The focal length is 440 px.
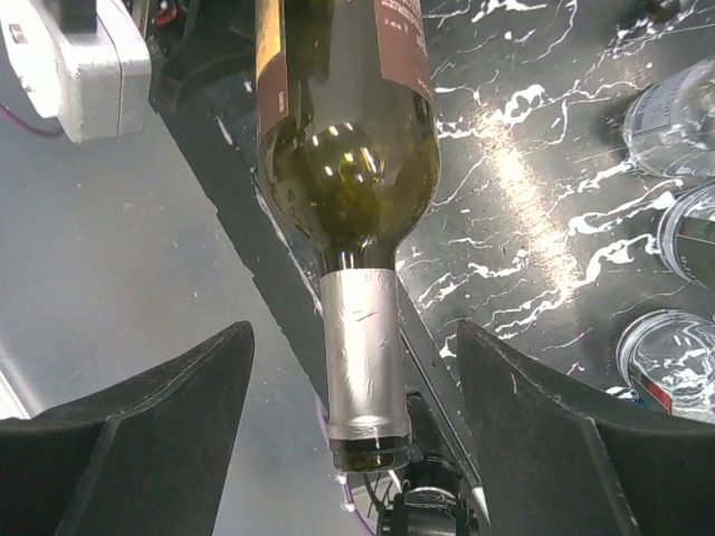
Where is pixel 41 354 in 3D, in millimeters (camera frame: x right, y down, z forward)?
(-410, 106, 562)

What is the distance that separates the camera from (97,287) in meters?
0.527

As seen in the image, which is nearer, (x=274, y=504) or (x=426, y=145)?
(x=426, y=145)

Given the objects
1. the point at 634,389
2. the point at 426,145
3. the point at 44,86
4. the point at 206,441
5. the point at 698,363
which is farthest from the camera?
the point at 634,389

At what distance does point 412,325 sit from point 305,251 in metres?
0.140

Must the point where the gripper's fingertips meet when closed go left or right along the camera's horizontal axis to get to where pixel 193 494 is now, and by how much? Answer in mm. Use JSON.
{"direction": "left", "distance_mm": 35}

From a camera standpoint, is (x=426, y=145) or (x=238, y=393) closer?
(x=238, y=393)

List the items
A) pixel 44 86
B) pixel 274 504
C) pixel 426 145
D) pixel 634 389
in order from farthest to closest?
pixel 274 504, pixel 634 389, pixel 426 145, pixel 44 86

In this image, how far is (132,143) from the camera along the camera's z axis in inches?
19.01

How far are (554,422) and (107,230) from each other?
54.8 centimetres

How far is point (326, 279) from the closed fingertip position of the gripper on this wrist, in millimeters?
23

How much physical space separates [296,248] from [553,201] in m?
0.264

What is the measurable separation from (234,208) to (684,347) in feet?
1.445

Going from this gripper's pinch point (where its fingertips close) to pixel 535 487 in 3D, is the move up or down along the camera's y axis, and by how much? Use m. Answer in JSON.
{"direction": "down", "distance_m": 0.022}

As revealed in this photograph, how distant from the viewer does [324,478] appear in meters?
0.522

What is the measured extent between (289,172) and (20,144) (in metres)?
0.523

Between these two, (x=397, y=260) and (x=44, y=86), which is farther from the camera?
(x=397, y=260)

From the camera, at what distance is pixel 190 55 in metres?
0.200

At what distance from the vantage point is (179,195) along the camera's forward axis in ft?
1.591

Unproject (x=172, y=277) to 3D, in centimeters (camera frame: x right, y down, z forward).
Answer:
(-21.5, 0.6, 50.6)

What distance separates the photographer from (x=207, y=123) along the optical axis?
0.464 m

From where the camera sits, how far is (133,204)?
497mm

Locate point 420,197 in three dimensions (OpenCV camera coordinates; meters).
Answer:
(0.023, -0.028, 0.163)

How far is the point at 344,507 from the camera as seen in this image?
0.524m

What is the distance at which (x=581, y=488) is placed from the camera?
67 millimetres

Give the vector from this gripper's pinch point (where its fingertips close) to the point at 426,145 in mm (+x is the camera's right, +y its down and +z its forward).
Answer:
(27, -66, 12)

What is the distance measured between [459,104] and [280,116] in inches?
12.14
